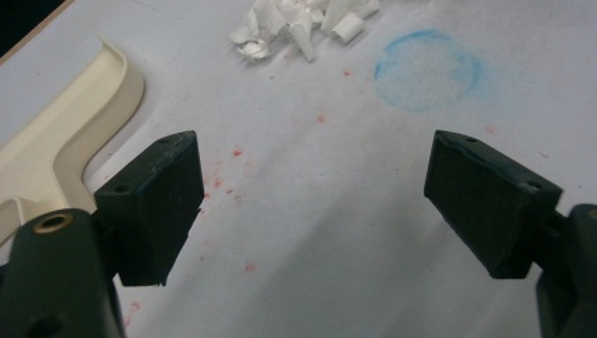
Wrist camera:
point <199, 117> depth estimate (centimeters)	17.9
more distant of point <345, 202> / point <462, 190>	point <345, 202>
depth of point <369, 164> (centimeters)	13.0
point <340, 21> depth (centimeters)	16.9
more distant of point <317, 297> / point <27, 165>	point <27, 165>
